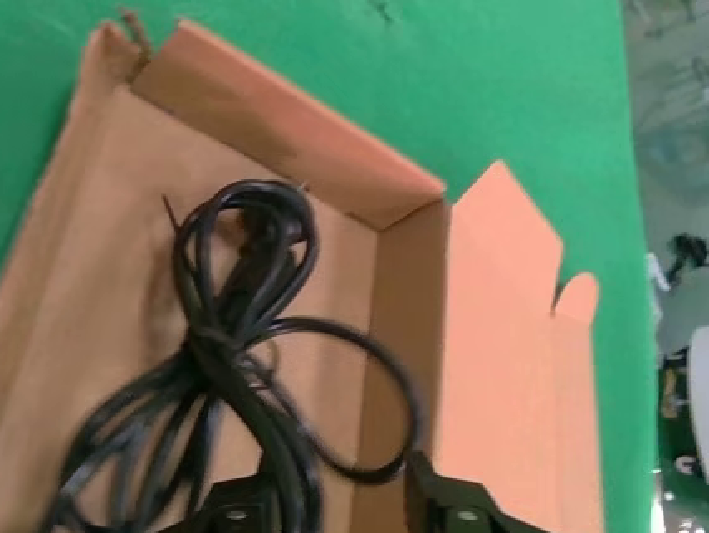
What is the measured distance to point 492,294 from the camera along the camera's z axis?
406 millimetres

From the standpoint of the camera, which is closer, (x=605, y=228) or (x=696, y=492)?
(x=605, y=228)

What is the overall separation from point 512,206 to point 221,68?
8.41 inches

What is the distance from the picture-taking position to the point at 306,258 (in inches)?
12.46

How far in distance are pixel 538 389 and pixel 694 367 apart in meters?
1.856

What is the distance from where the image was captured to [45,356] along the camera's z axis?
252 millimetres

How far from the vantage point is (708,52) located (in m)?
3.579

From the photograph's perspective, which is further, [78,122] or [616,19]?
[616,19]

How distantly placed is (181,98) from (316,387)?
0.162 meters

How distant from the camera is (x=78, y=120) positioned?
0.251 m

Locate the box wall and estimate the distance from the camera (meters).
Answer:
(405,268), 0.374 meters

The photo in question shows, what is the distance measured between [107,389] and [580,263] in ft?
1.348

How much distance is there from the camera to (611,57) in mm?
718

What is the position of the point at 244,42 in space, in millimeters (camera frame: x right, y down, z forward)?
(-64, -131, 370)

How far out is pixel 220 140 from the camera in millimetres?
335

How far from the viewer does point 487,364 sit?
384 millimetres

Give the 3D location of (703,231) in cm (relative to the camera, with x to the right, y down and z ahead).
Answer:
(145.3, -14.9, 282.4)

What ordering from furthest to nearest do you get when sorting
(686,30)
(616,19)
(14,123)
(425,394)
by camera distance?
(686,30) → (616,19) → (425,394) → (14,123)

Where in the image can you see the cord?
(229, 334)
